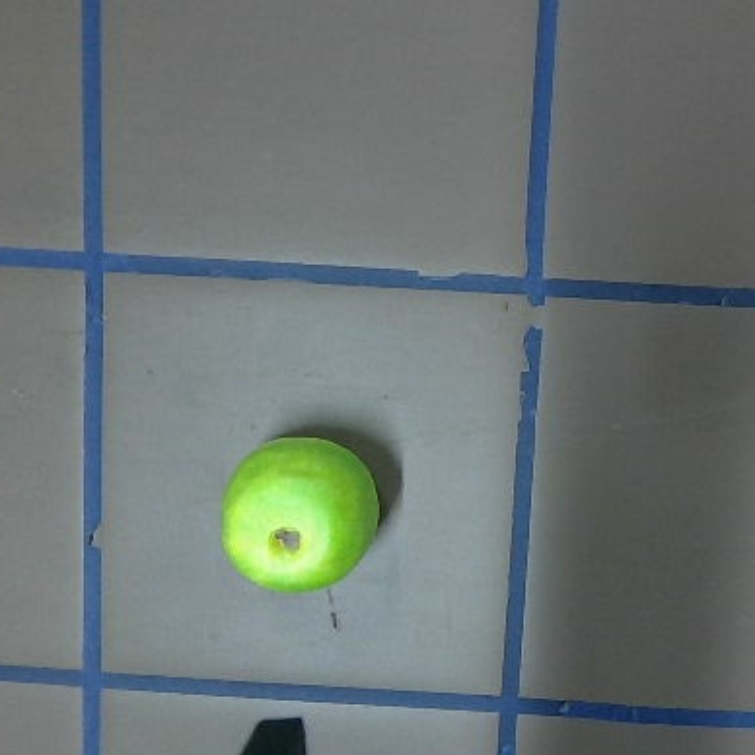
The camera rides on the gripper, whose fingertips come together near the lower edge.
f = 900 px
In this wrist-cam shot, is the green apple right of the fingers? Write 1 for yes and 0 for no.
0
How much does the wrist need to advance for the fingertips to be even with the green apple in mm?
276 mm.
